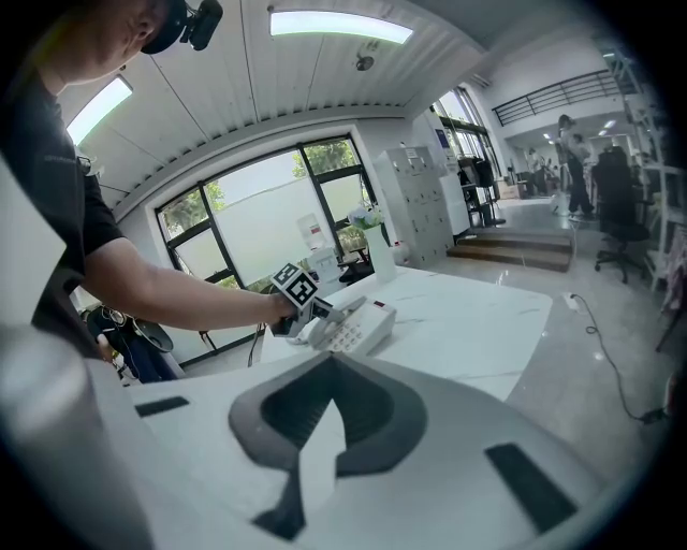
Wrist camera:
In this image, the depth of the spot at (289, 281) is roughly 0.32 m.
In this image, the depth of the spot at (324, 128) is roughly 2.03 m.
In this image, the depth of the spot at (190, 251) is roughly 2.07 m.
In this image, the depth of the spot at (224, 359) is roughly 1.98 m.
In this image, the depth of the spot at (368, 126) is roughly 2.21 m.
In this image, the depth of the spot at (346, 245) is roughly 2.79 m.
